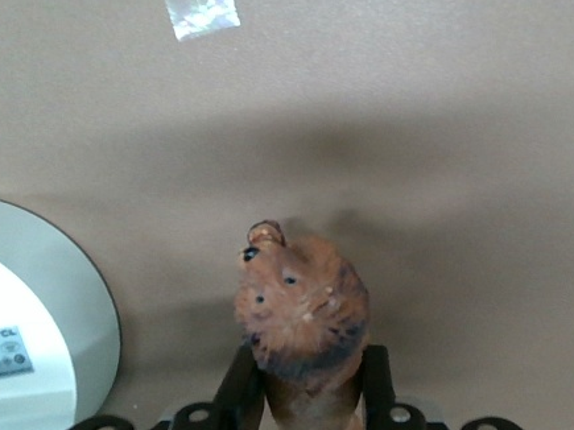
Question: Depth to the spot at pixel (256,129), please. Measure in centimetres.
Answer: That's 19 centimetres.

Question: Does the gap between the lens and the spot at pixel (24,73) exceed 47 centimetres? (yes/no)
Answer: no

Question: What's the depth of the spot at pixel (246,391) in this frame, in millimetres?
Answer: Roughly 141 millimetres.

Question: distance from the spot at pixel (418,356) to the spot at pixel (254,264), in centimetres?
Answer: About 11 centimetres, straight-line.

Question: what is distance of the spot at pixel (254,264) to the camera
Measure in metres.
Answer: It's roughly 0.13 metres from the lens.

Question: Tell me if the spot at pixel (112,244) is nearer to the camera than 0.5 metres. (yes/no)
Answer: yes

